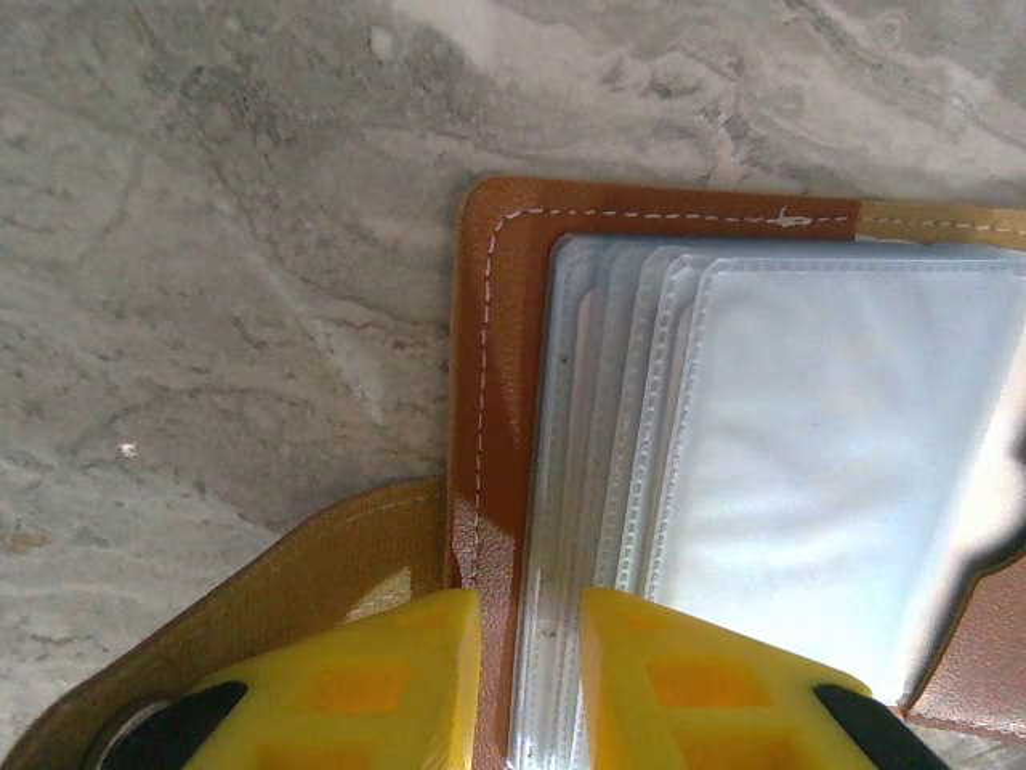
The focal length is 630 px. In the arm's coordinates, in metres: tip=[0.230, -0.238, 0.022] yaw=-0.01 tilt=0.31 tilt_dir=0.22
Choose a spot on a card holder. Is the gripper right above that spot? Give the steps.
Card holder: pixel (494, 369)
Spot straight below the gripper: (525, 613)
Error right in the image ≈ -0.003 m
Error up in the image ≈ 0.038 m
Image right, in the arm's axes = (cos(yaw), sin(yaw)) = (cos(-0.01), sin(-0.01)) = (1.000, -0.010)
Image up, in the arm's axes = (-sin(yaw), cos(yaw)) = (0.010, 1.000)
Move = error right * image right + error up * image up = -0.003 * (1.000, -0.010) + 0.038 * (0.010, 1.000) = (-0.003, 0.038) m
Target = tip + move = (0.230, -0.238) + (-0.003, 0.038) = (0.227, -0.200) m
Distance to move = sqrt((-0.003)^2 + 0.038^2) = 0.038 m
Lined up (within 0.02 m)? 0.038 >= 0.02, so no
